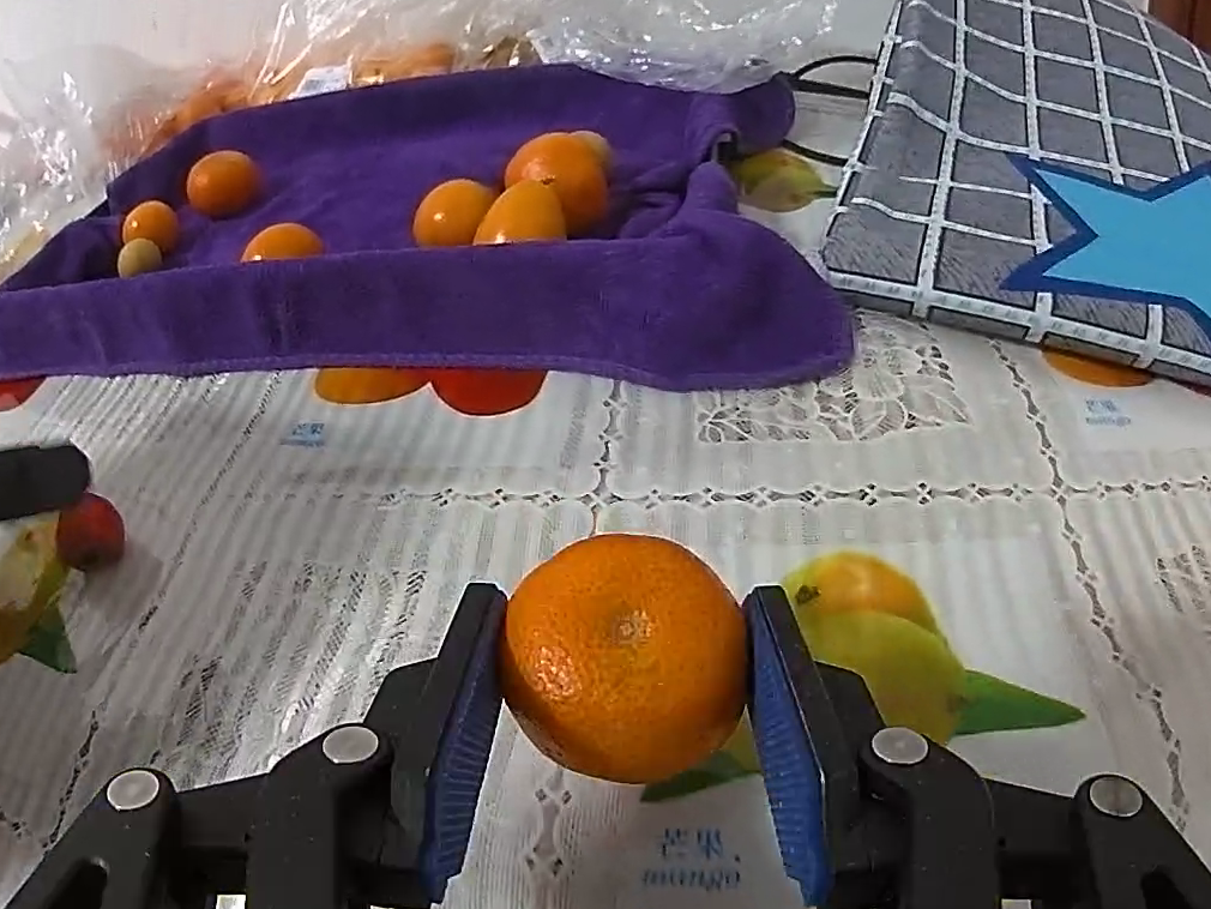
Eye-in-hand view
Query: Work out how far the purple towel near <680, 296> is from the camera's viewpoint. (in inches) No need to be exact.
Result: 8 in
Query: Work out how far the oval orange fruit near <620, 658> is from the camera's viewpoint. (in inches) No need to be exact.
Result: 4 in
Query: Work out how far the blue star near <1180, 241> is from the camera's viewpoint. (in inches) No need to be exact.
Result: 9 in
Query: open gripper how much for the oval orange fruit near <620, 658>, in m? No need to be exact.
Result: 0.04 m
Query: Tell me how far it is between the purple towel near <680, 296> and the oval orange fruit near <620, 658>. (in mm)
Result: 128 mm
